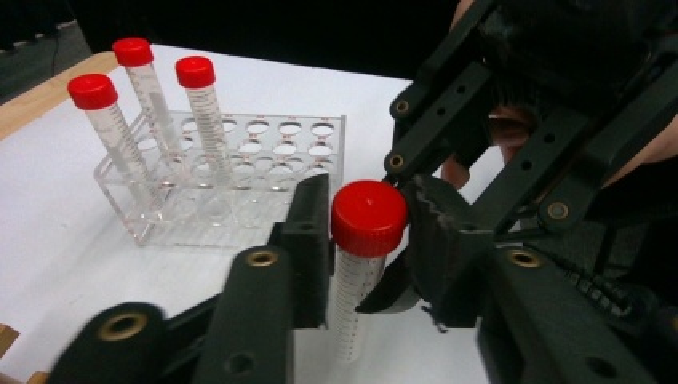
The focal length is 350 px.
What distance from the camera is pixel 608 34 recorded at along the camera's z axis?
97mm

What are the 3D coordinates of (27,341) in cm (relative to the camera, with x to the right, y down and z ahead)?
(-19.0, 9.1, 21.1)

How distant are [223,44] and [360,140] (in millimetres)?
985

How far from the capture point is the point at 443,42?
0.436ft

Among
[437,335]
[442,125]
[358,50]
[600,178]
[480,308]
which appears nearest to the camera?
[480,308]

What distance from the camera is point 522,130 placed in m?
0.162

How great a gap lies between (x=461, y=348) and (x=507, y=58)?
172 millimetres

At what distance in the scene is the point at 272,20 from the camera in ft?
3.239

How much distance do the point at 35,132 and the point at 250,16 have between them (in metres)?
0.802

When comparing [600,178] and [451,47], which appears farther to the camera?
[451,47]

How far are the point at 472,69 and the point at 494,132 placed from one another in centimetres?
4.6

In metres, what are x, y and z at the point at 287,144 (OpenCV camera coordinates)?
(-0.037, -0.034, 0.245)

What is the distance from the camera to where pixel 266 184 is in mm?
216

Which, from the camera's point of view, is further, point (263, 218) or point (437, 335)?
point (263, 218)

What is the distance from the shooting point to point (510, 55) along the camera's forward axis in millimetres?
117

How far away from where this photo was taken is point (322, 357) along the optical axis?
0.209m

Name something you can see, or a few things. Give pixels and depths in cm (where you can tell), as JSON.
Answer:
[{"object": "clear plastic rack", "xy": [160, 229]}, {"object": "red cap", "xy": [368, 218], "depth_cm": 8.6}]

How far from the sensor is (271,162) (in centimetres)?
22.9
